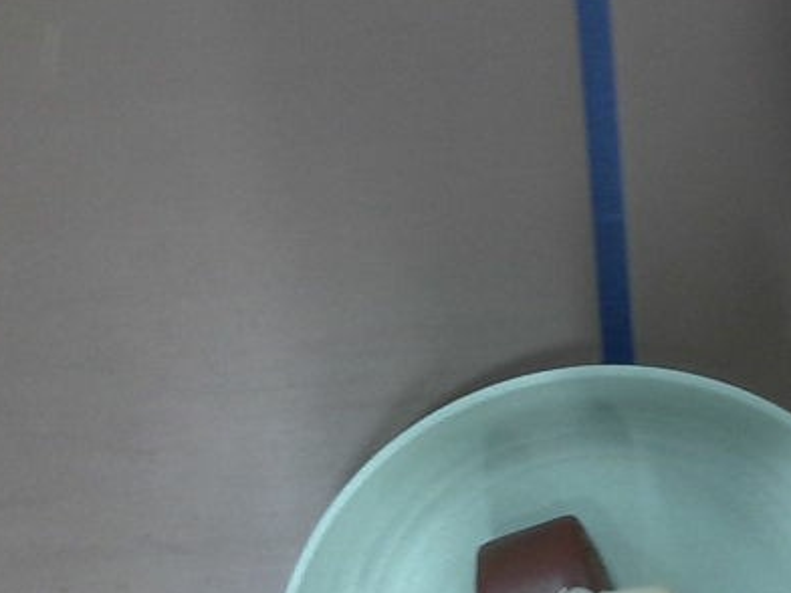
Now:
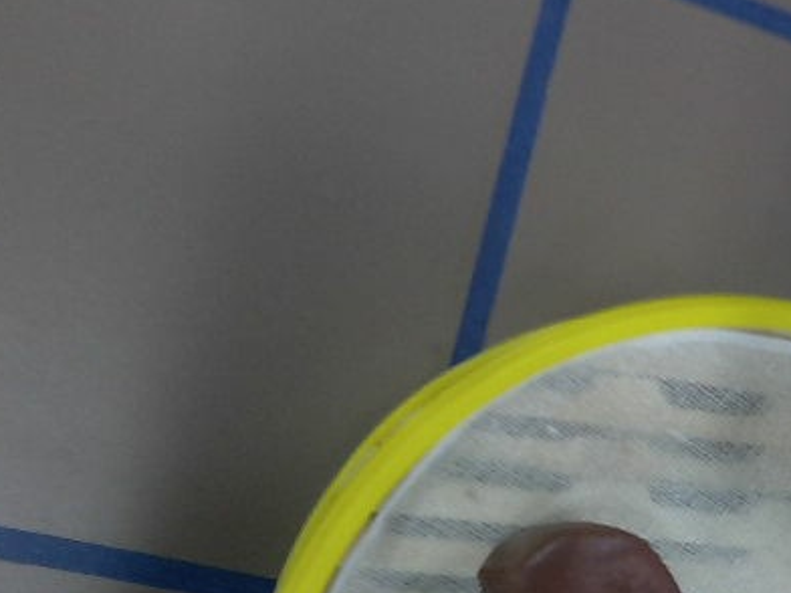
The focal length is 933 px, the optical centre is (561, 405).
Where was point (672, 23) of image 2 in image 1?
out of view
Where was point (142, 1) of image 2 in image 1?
out of view
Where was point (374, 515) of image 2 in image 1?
out of view
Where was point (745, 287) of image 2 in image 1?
out of view
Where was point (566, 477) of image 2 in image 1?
out of view
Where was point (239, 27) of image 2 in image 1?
out of view
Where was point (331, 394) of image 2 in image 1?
out of view
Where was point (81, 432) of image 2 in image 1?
out of view
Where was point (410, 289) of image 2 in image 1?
out of view
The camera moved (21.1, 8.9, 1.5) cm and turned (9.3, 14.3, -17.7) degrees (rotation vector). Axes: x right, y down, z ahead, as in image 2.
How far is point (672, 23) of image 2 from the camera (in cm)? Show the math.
Match in image 1: out of view, so can't triangulate
Depth ~ 33.5 cm
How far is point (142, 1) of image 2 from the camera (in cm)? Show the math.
Match in image 1: out of view, so can't triangulate
Depth ~ 29.6 cm
